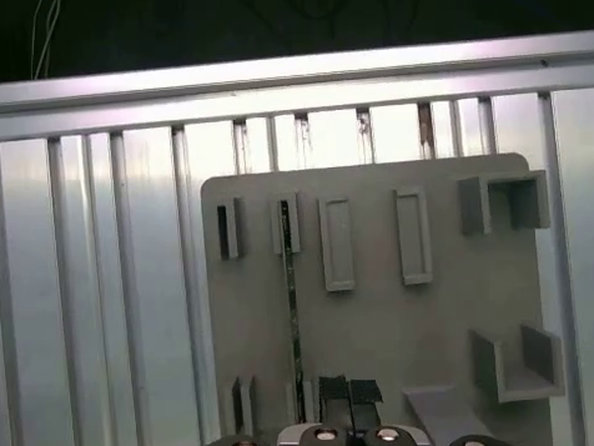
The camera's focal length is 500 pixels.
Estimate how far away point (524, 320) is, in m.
0.31
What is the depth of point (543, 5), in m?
1.17
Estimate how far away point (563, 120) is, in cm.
32.1
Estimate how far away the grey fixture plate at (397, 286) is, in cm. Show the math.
True size: about 20.5 cm
Opposite edges: (214, 329), (540, 303)
Size in pixels = sqrt((540 - 214)^2 + (329 - 303)^2) = 327 px
Distance from the camera = focal length * true size / size in pixels = 500 * 20.5 / 327 = 31.3 cm
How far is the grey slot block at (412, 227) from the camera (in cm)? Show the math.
True size: about 5.8 cm
Opposite edges: (409, 187), (418, 284)
Size in pixels = sqrt((418 - 409)^2 + (284 - 187)^2) = 97 px
Distance from the camera = focal length * true size / size in pixels = 500 * 5.8 / 97 = 29.9 cm
